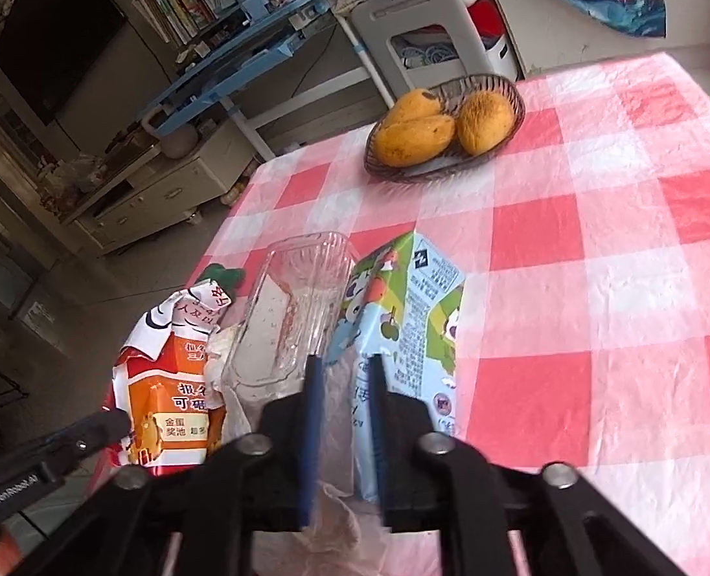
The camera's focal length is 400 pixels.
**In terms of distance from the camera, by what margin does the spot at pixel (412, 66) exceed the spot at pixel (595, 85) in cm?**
78.3cm

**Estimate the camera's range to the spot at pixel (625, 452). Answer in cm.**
11.9cm

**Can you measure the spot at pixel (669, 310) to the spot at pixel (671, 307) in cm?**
0.2cm

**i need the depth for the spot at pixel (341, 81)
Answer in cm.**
118.8cm

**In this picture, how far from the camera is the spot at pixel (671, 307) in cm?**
14.0cm

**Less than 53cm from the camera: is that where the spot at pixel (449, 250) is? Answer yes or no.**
yes

